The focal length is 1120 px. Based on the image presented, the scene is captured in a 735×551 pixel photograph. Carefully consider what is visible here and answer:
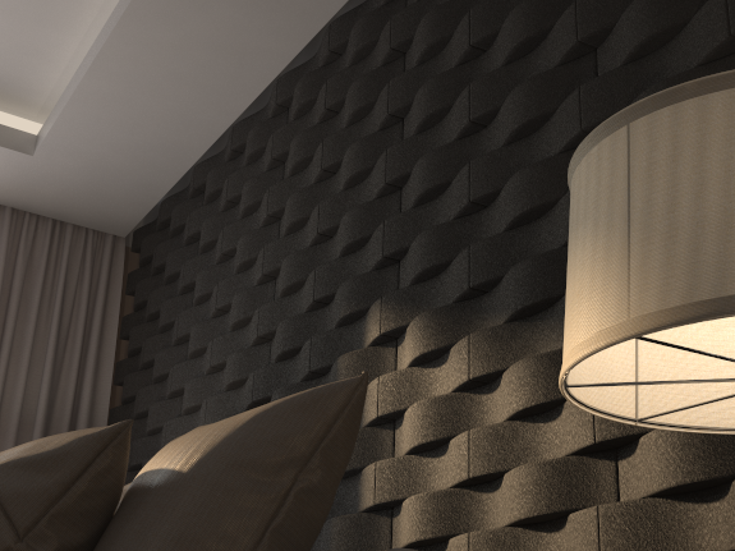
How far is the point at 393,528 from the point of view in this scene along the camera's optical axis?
2.57m

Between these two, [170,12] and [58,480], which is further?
[170,12]

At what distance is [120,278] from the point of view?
5.13 m

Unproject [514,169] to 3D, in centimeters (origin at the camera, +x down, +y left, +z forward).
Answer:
(-22, -31, 236)

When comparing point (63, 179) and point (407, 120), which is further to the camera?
point (63, 179)

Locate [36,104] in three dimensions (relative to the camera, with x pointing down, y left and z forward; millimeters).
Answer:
(-661, 1264, 4408)

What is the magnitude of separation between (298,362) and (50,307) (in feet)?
6.87

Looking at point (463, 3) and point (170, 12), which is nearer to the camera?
point (463, 3)

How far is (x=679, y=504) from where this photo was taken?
5.73 feet

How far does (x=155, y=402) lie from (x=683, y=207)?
11.9 feet

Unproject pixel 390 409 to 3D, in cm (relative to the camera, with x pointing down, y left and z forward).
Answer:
(31, -5, 261)

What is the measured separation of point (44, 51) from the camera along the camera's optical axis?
13.2 feet

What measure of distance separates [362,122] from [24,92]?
1.75 m

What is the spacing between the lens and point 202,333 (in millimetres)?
3955

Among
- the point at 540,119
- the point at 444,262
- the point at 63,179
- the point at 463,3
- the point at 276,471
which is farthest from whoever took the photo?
the point at 63,179

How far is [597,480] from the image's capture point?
1.94 m

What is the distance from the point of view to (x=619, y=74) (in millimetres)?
2063

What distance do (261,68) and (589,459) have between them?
215cm

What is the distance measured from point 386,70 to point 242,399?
3.80ft

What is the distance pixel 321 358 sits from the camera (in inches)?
119

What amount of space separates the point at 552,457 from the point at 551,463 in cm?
5

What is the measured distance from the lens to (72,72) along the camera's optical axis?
416cm

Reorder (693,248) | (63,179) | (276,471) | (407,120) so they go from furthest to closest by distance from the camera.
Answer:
(63,179) > (407,120) > (276,471) > (693,248)
